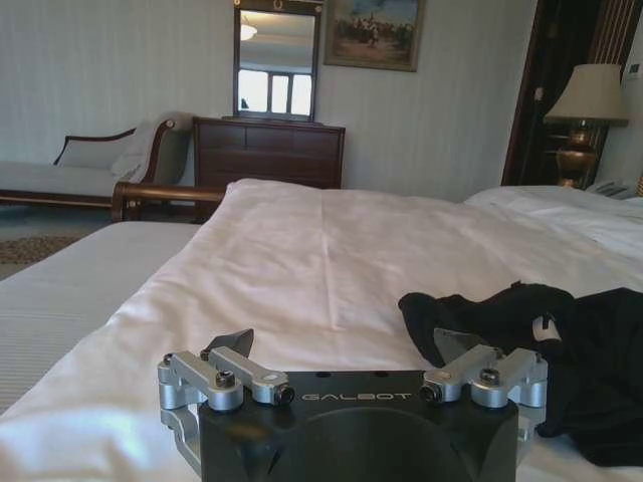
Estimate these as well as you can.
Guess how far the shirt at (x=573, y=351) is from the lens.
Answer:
~0.47 metres
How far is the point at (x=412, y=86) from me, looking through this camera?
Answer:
~3.46 metres
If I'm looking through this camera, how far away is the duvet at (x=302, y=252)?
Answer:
~0.78 metres
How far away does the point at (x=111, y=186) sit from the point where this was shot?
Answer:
~2.86 metres
